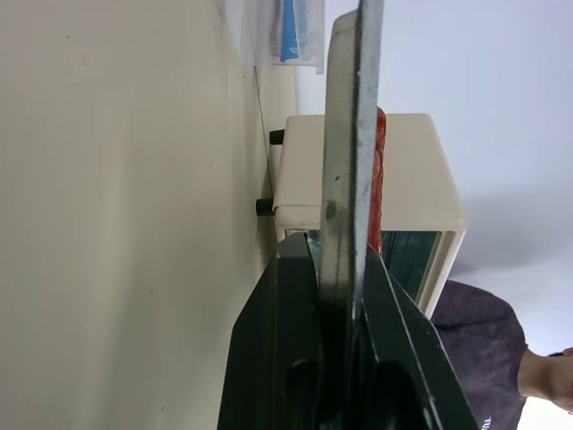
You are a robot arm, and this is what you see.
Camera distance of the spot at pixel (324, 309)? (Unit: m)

0.063

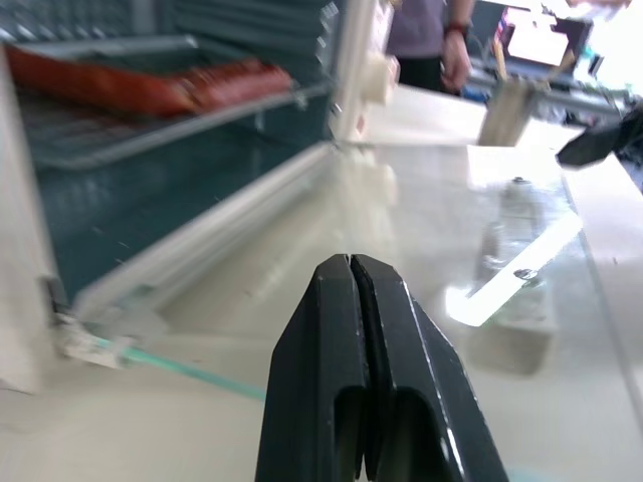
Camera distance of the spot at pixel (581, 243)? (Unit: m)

0.346

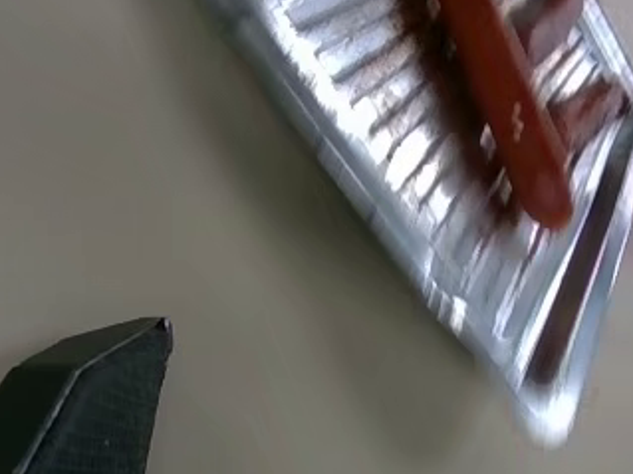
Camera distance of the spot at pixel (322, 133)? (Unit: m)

0.145

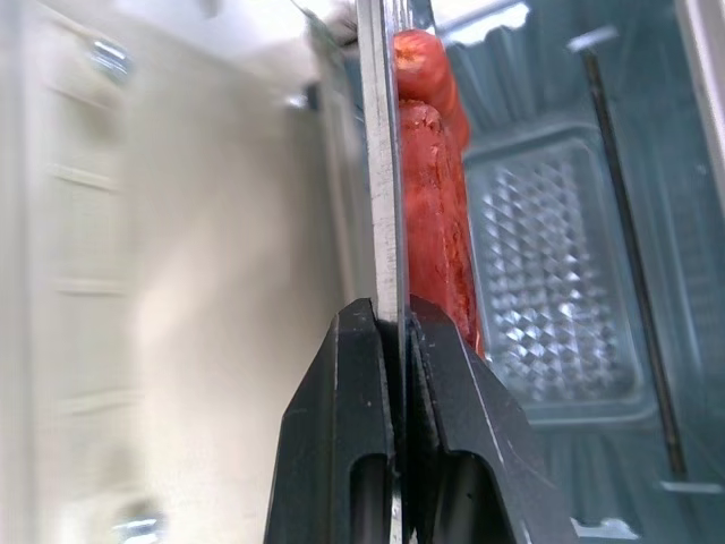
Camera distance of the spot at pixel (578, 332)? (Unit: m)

0.370

